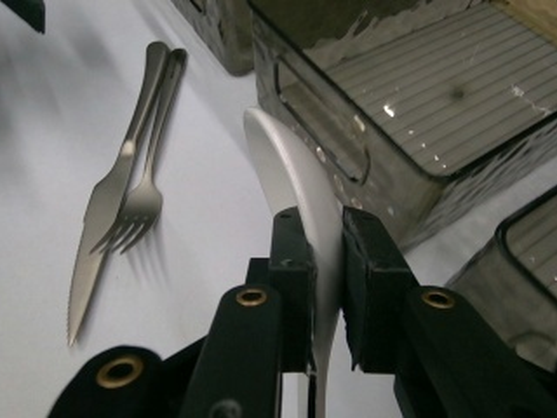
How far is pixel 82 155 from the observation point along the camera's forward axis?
9.78 inches

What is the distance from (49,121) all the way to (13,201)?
2.58 inches

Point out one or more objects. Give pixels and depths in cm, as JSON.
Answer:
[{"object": "white spoon", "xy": [291, 166], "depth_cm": 10.1}]

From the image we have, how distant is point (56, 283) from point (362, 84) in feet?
0.772

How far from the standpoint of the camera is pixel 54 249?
0.703ft

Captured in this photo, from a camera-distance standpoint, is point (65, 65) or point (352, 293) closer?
point (352, 293)

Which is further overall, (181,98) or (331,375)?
(181,98)

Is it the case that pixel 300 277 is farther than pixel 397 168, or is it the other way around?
pixel 397 168

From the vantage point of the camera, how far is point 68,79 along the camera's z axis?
28.6 cm

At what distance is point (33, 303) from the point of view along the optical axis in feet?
0.652

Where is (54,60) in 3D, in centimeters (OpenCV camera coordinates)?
(-17.5, -11.7, 29.7)

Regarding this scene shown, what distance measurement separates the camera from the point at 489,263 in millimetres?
142

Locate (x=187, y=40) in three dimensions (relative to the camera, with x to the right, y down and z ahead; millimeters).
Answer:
(-74, -136, 306)

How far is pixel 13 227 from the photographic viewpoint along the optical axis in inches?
8.77

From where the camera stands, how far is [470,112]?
260 mm

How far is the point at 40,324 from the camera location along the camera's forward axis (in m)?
0.194

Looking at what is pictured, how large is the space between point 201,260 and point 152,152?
0.083m

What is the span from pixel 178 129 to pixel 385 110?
0.471ft
